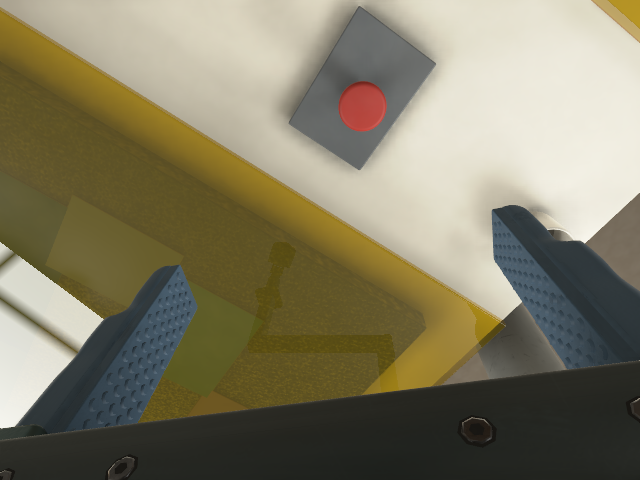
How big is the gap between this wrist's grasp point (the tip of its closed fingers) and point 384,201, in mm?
391

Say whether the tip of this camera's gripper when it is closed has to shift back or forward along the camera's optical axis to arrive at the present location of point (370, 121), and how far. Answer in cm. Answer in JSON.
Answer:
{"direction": "forward", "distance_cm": 23.5}

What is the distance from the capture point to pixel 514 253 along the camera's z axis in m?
0.12

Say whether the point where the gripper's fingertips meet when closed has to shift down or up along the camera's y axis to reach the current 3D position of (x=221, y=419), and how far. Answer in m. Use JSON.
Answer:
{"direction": "down", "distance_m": 0.020}

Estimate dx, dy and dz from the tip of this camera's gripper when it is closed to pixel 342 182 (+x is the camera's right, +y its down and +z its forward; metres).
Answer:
(0.023, -0.079, 0.371)

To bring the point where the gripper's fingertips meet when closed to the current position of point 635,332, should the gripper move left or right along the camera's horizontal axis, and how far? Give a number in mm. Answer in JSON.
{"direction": "right", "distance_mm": 54}

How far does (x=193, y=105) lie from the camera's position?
491 mm

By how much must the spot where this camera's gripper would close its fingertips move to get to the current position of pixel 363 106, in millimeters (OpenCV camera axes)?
(35, -129, 229)

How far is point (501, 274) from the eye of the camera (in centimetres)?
56.9

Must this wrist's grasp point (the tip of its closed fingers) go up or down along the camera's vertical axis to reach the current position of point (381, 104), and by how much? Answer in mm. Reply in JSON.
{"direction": "up", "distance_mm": 130}

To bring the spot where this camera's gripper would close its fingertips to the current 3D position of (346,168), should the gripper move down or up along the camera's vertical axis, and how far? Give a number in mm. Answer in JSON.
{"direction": "up", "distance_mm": 95}

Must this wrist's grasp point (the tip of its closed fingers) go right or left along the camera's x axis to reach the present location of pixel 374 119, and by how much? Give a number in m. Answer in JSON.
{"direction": "right", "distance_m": 0.045}

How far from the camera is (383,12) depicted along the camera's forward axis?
43.9 cm

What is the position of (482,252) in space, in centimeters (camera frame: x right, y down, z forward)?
(21.5, 1.6, 55.6)

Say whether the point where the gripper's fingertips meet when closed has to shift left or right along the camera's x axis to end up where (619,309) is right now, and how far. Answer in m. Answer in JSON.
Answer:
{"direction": "right", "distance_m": 0.056}

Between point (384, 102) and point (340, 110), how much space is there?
0.132 feet

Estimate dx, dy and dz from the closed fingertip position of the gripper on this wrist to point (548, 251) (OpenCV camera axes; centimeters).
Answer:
(5.4, -0.5, -4.3)

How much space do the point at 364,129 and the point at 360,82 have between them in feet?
0.14

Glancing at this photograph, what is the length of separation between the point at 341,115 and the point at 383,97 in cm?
4.1

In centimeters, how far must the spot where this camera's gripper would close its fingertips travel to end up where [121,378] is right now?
7.6
